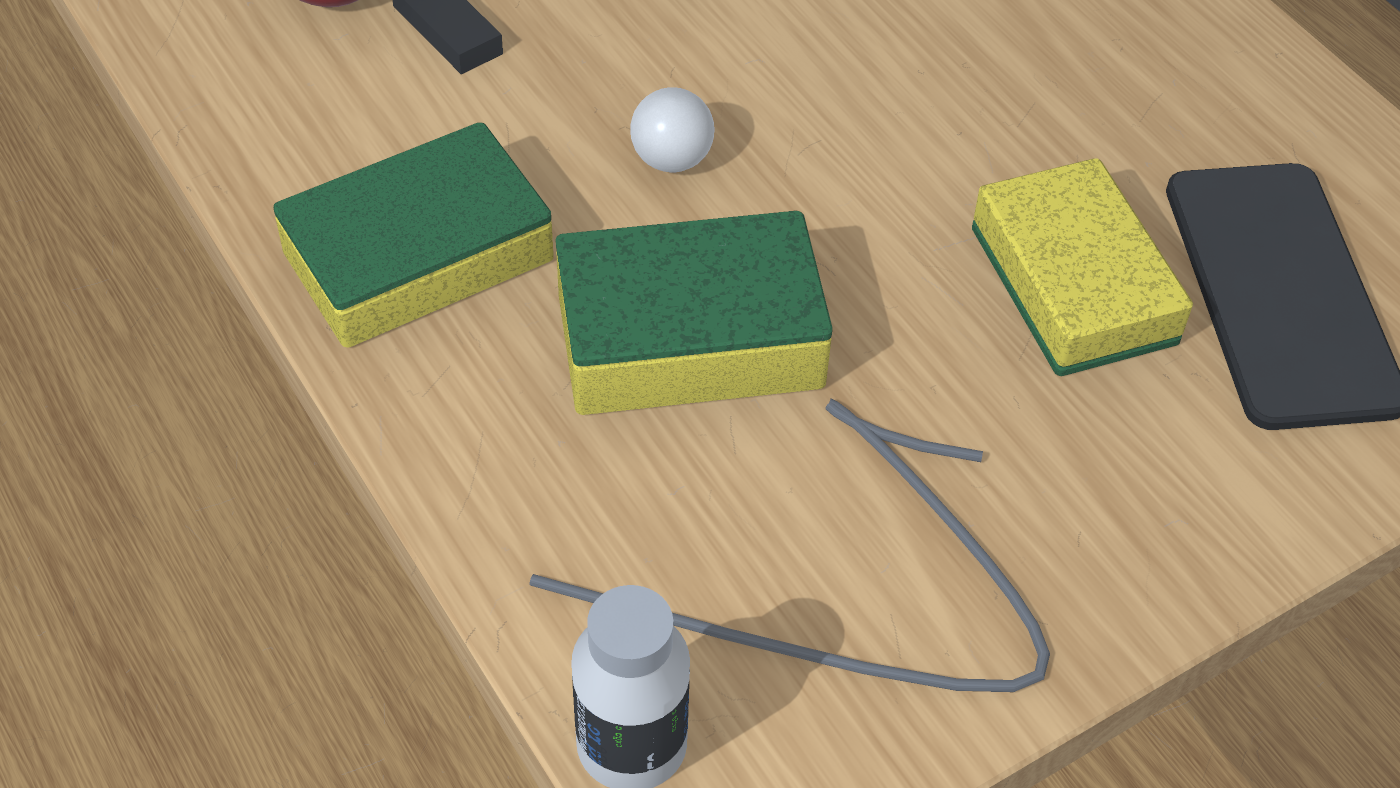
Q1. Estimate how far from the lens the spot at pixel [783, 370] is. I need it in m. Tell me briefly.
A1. The spot at pixel [783, 370] sits 0.841 meters from the camera.

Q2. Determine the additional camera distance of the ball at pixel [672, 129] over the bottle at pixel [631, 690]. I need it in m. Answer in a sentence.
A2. The offset in depth of the ball at pixel [672, 129] relative to the bottle at pixel [631, 690] is 0.221 meters.

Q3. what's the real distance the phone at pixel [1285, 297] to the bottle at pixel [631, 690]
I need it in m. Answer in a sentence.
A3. The bottle at pixel [631, 690] lies at a distance from the phone at pixel [1285, 297] of about 0.382 meters.

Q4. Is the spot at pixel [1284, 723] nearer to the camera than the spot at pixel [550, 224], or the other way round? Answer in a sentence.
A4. The nearer to the camera, of the spot at pixel [550, 224] and the spot at pixel [1284, 723], is the spot at pixel [550, 224].

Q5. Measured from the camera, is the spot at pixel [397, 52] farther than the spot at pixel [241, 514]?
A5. no

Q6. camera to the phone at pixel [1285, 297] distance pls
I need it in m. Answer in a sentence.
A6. Measured from the camera, the phone at pixel [1285, 297] is 0.886 meters away.

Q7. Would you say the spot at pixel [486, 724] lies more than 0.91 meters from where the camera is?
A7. yes

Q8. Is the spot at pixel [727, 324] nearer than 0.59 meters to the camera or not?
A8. no

